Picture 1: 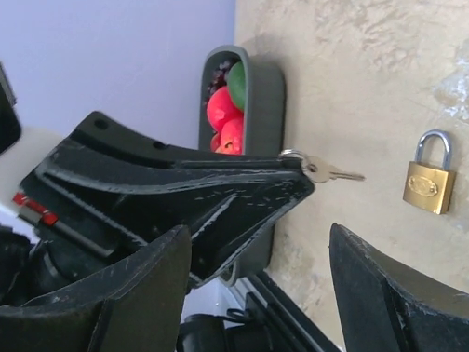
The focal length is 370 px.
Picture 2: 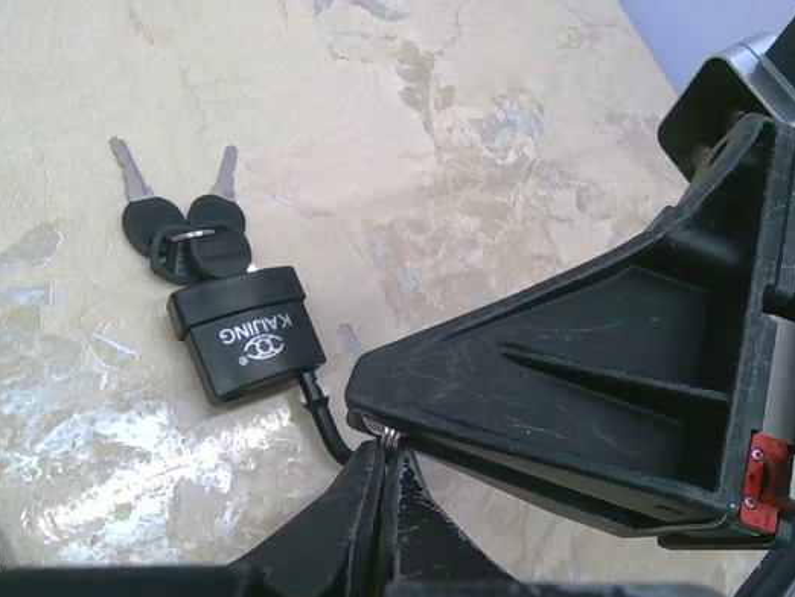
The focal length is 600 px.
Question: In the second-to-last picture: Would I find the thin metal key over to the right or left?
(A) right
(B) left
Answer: (A)

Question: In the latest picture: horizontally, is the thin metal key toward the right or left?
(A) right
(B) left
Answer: (B)

